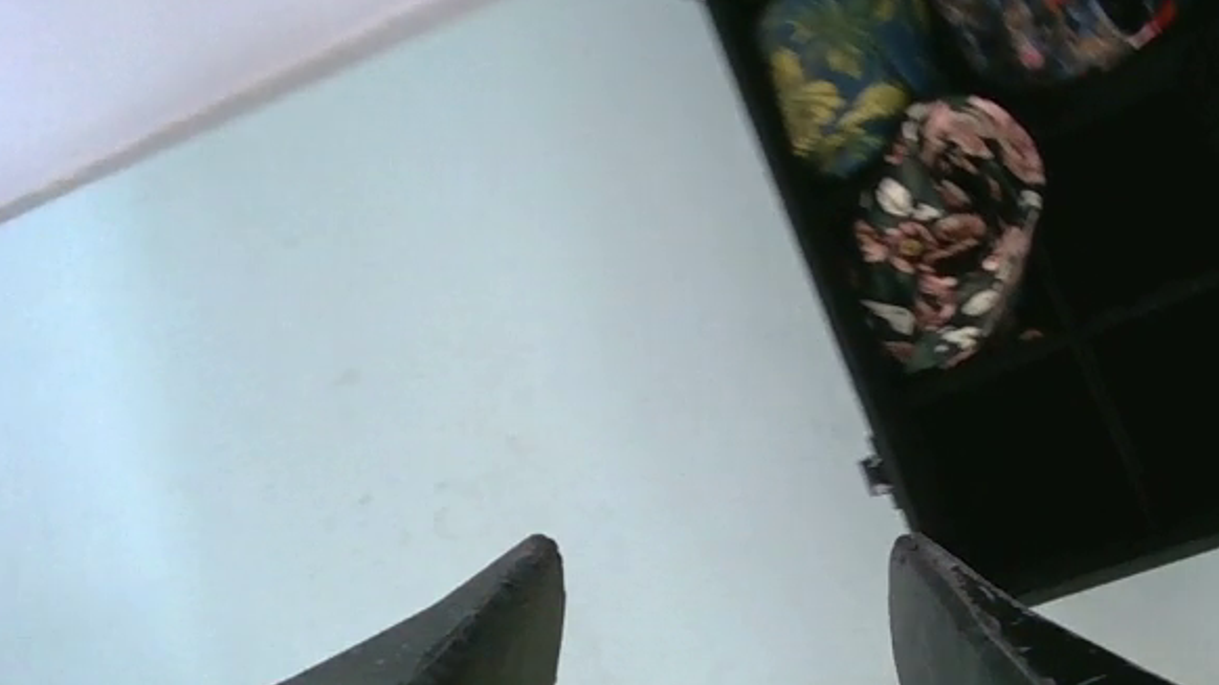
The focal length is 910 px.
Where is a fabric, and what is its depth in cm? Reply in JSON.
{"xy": [949, 210], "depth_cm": 33.9}
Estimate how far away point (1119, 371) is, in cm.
34.1
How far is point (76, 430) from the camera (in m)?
0.60
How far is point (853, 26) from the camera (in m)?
0.33
